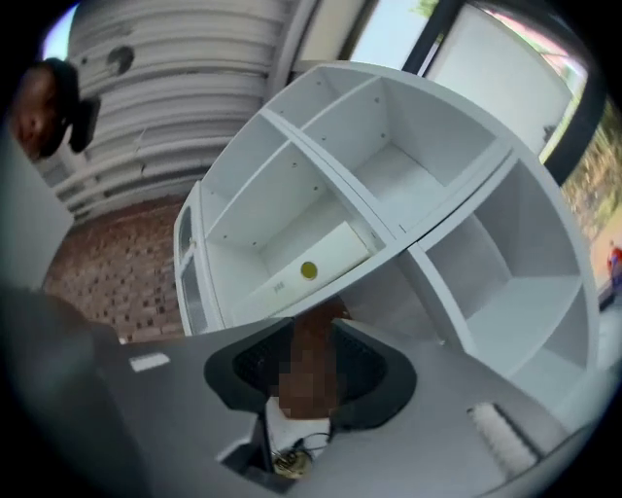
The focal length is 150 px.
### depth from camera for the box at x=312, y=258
20.8cm

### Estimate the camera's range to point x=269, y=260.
55.1cm

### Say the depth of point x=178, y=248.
48.1cm

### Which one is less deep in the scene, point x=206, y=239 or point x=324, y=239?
point x=324, y=239

